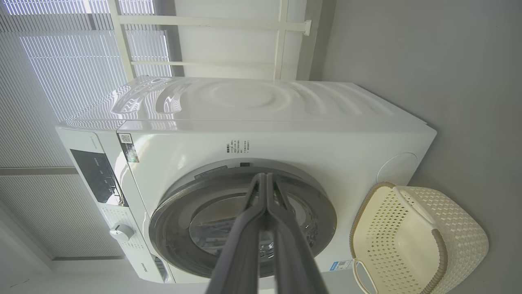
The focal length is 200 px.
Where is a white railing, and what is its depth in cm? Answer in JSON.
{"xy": [279, 25], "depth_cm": 116.3}
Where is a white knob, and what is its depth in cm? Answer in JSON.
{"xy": [122, 232], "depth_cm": 57.8}
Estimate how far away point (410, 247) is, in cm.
56.9
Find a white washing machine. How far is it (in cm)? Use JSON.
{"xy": [171, 144], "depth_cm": 41.1}
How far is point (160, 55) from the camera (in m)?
1.245
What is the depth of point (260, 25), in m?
1.161
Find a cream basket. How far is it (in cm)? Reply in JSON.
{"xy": [419, 245], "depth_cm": 53.9}
